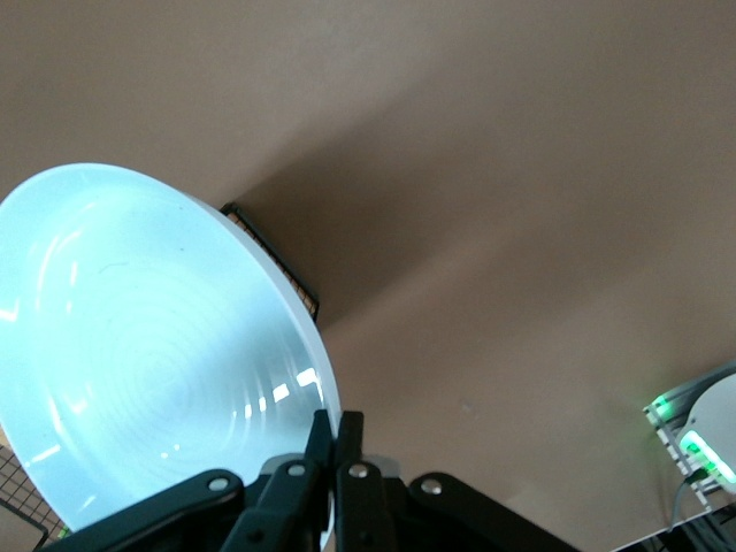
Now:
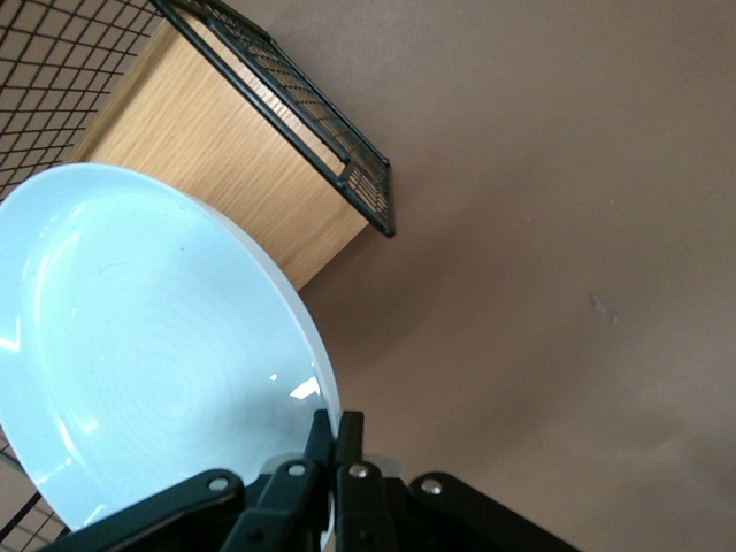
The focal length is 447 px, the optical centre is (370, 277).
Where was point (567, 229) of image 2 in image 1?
[446, 355]
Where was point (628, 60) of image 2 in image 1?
[496, 254]
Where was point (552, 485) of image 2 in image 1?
hidden
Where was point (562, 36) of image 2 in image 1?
[451, 233]
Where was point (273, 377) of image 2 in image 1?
moved
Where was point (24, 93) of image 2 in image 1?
hidden
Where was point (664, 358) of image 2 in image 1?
[510, 444]
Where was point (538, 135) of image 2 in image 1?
[430, 293]
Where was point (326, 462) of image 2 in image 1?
on the gripper
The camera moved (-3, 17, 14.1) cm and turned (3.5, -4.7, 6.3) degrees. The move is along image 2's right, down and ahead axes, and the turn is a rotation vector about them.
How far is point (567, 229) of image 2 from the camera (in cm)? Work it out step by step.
Same point in image 1: (446, 355)
Lens distortion: small
Without the rotation = (446, 355) rotated by (-3.5, 4.7, -6.3) degrees = (495, 374)
Parallax in y = 374 - 229 = 145 px
Pixels from centre = 374 - 277 = 97 px
Depth = (focal length * move down - pixels from centre * move ahead) / parallax = (447 * 17 - 97 * 14.1) / 145 = (7599 - 1367.7) / 145 = 6231.3 / 145 = 43.0 cm
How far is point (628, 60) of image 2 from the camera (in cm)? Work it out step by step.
Same point in image 1: (496, 254)
Lens distortion: small
Without the rotation = (496, 254) rotated by (-3.5, 4.7, -6.3) degrees = (534, 265)
Parallax in y = 265 - 60 = 205 px
Pixels from centre = 265 - 277 = -12 px
Depth = (focal length * move down - pixels from centre * move ahead) / parallax = (447 * 17 - (-12) * 14.1) / 205 = (7599 - (-169.2)) / 205 = 7768.2 / 205 = 37.9 cm
